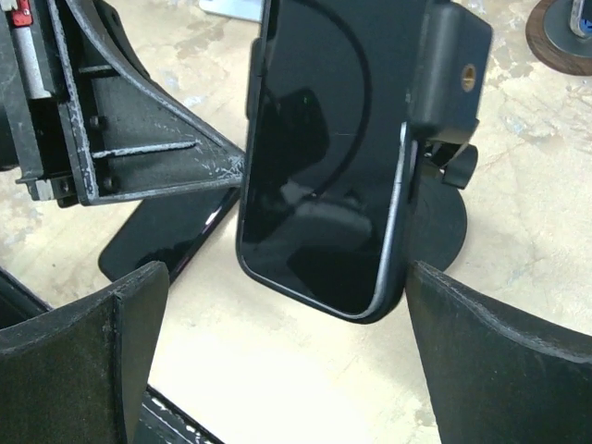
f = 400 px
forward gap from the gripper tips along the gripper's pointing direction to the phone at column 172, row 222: 16 cm
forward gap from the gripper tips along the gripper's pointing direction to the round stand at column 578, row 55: 25 cm
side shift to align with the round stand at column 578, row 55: Right by 25 cm
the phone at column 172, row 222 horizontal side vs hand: Left
